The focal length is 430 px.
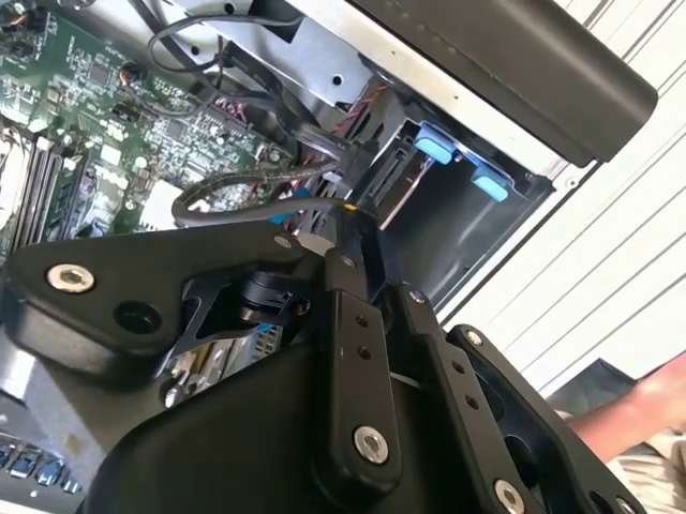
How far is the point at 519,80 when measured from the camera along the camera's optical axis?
0.492ft

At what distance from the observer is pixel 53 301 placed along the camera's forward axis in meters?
0.064

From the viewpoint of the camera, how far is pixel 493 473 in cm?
7.0

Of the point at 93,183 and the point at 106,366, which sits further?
the point at 93,183

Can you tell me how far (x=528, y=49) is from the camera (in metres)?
0.145

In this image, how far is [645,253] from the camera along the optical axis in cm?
38.0

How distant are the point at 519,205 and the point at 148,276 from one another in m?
0.168

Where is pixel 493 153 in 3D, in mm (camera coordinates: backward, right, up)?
(-176, 63, 42)

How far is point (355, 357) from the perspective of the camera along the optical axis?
3.25 inches

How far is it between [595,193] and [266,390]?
0.362 metres

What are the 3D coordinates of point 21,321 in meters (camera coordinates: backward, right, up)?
(-0.063, -0.048, -0.010)

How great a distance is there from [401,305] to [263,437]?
0.063 meters

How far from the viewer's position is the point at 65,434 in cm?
6.4

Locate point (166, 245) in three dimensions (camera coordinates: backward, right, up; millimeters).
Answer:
(-88, -36, 2)

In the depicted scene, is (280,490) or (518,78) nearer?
(280,490)

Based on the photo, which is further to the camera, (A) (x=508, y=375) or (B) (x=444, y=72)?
(B) (x=444, y=72)

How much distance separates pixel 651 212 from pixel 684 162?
0.046 metres

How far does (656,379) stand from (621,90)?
626 mm

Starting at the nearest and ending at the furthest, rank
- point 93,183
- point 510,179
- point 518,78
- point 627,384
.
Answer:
point 518,78 < point 510,179 < point 93,183 < point 627,384

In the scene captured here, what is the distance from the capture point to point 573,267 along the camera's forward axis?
15.30 inches

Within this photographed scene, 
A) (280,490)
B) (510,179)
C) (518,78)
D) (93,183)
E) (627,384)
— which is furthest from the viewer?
(627,384)

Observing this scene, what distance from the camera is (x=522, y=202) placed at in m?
0.193

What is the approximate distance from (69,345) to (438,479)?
65 millimetres
